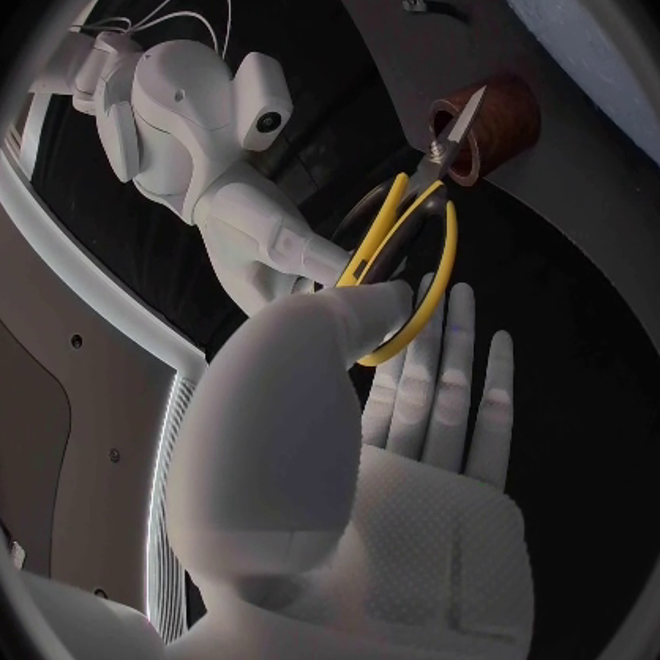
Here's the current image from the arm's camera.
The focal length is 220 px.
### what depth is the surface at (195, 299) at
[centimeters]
123.3

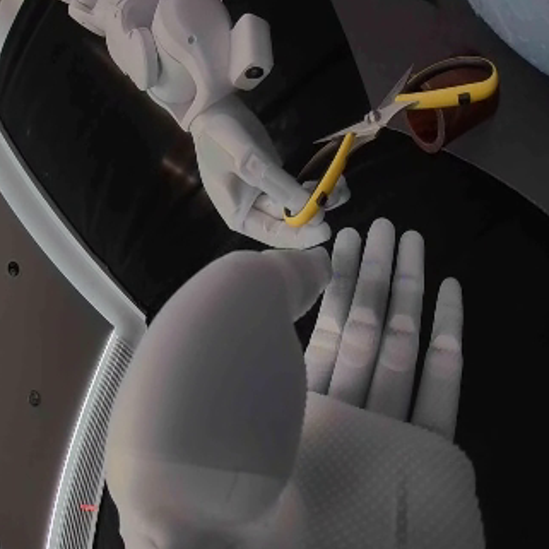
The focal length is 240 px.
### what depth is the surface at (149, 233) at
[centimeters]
123.1

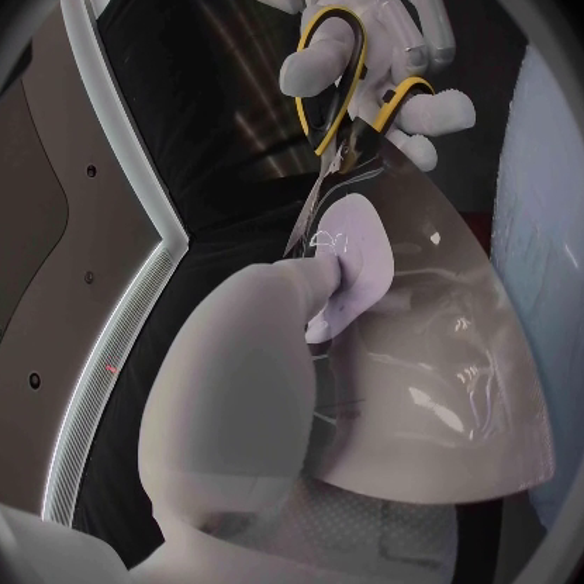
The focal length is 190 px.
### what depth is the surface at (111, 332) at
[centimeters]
87.8

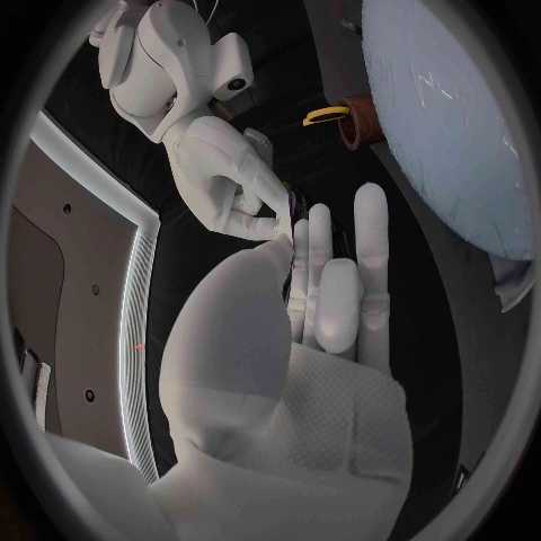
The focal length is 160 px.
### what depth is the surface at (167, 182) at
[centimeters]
108.6

